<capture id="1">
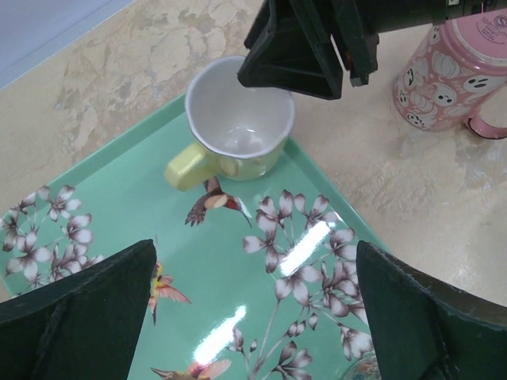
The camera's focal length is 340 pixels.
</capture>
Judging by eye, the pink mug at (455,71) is 280 millimeters from the camera.
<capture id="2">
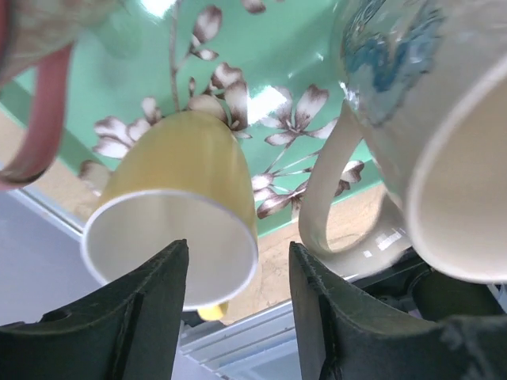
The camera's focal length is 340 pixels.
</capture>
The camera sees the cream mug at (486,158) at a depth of 144 millimeters.
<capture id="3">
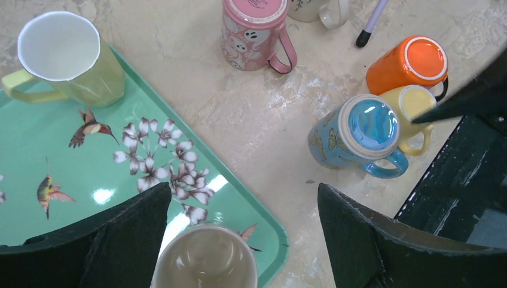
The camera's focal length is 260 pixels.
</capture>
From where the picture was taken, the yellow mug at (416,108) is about 334 millimeters away.
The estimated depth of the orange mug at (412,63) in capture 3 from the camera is 369 millimeters.
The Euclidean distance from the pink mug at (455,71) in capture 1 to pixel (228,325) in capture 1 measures 306 millimeters.
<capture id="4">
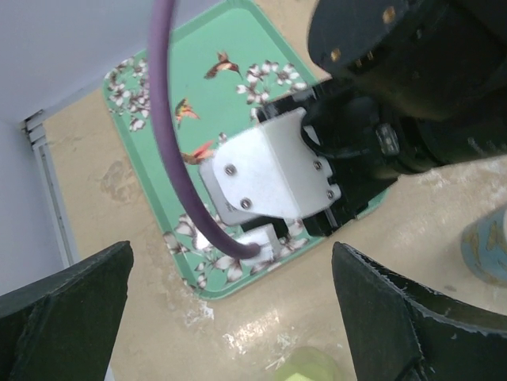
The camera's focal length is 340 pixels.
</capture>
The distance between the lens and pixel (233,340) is 429 millimeters.
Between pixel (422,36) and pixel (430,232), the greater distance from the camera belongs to pixel (430,232).
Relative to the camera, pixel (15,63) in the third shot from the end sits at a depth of 95 millimeters.
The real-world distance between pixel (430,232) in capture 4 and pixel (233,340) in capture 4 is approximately 283 millimeters.
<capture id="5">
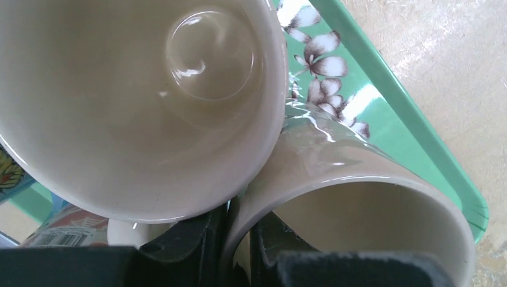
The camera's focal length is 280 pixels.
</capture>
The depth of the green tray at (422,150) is 229 millimeters.
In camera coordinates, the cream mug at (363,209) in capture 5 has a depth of 148 millimeters.
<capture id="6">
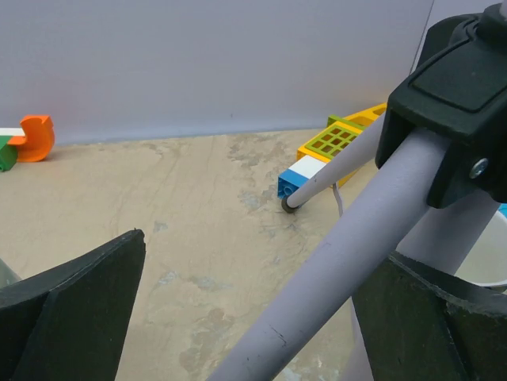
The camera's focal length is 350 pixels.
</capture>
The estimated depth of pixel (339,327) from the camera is 294 millimeters.
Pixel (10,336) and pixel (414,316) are 91 millimeters apart.
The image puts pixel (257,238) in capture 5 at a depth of 83 millimeters.
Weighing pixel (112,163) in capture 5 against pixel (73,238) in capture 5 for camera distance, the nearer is pixel (112,163) in capture 5.
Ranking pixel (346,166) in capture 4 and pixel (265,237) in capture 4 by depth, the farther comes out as pixel (346,166) in capture 4.
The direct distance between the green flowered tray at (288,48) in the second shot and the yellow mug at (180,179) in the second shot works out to 112 millimeters.
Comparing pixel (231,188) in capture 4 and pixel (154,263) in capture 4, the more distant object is pixel (154,263) in capture 4.
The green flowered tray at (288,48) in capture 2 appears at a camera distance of 202 millimeters.
